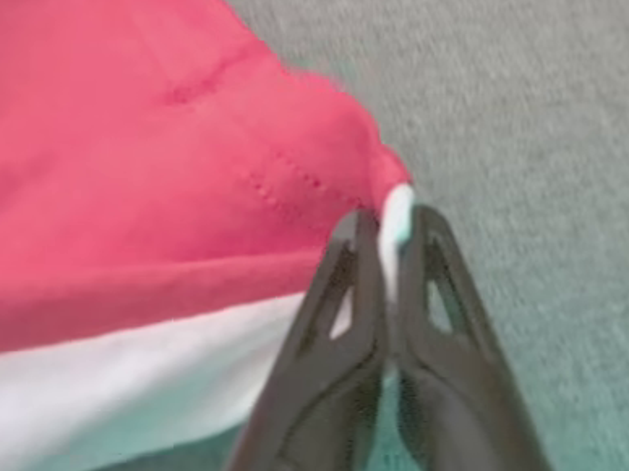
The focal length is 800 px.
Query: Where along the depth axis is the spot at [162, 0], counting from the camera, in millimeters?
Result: Its depth is about 165 millimeters.
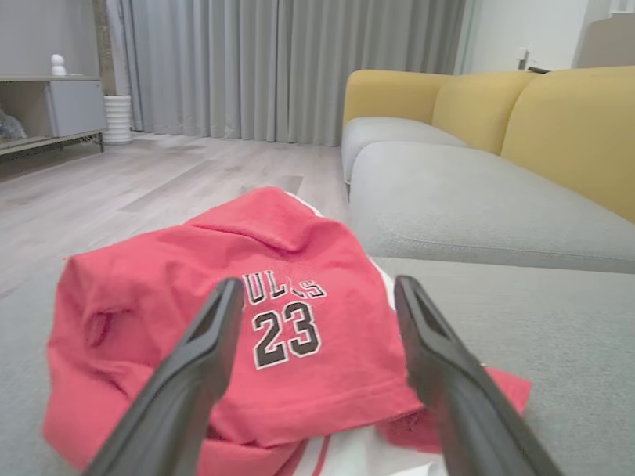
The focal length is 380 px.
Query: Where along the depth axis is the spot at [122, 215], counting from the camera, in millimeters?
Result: Its depth is about 1568 millimeters.
